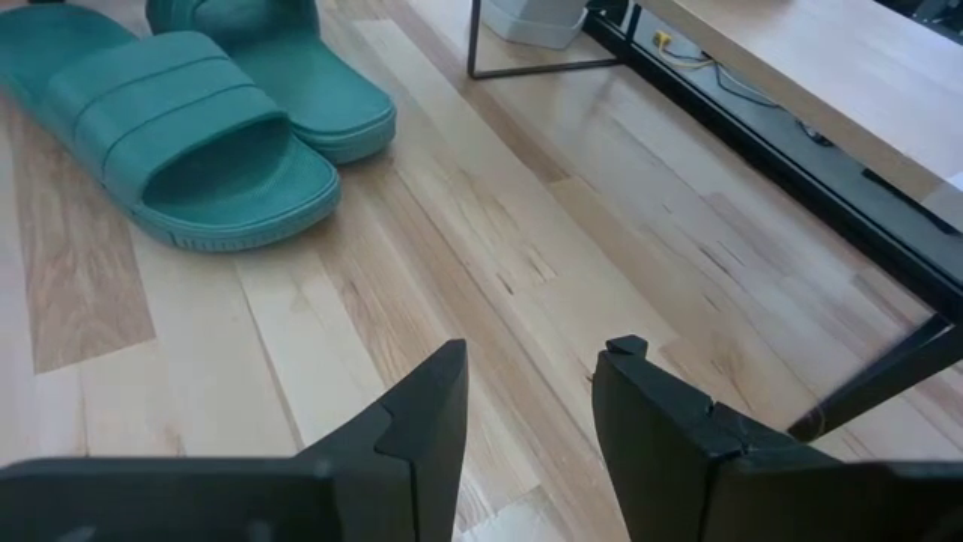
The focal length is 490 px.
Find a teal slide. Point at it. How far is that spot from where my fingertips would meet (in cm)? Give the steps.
Where the fingertips would meet: at (528, 355), depth: about 10.9 cm
Teal slide: at (178, 134), depth: about 25.2 cm
Forward = object depth - fingertip depth = 25.2 - 10.9 = 14.3 cm
Right of the fingertips: about -16.8 cm
Down from the fingertips: about -9.0 cm
Distance = sqrt(forward^2 + right^2 + down^2) = sqrt(14.3^2 + (-16.8)^2 + (-9.0)^2) = 23.8 cm
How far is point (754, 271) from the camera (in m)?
0.36
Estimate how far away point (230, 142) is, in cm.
28.0
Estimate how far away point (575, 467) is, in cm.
23.6
